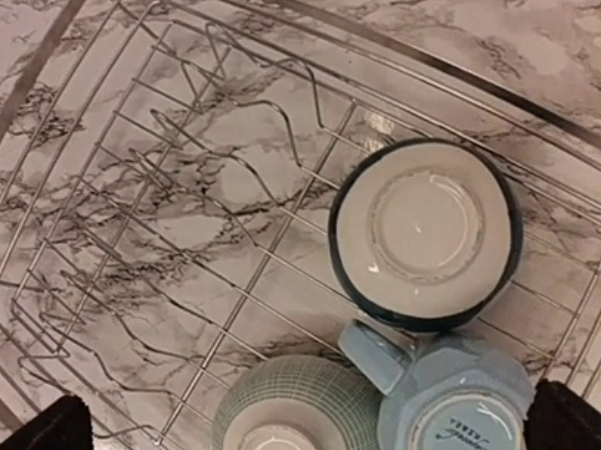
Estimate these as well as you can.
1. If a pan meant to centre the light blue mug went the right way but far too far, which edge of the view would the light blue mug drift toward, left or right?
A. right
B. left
B.
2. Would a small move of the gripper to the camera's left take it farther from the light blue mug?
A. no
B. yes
B.
